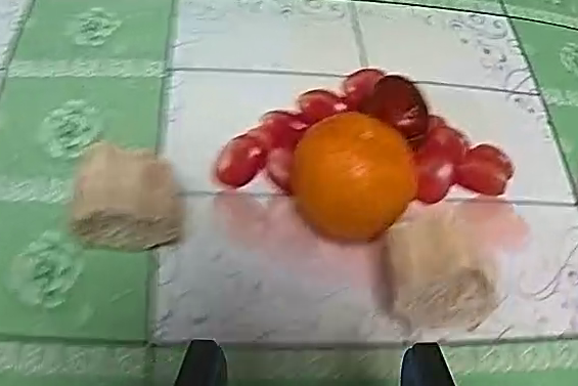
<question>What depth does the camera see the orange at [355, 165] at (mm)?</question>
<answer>161 millimetres</answer>
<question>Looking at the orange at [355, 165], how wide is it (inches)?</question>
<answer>1.3 inches</answer>
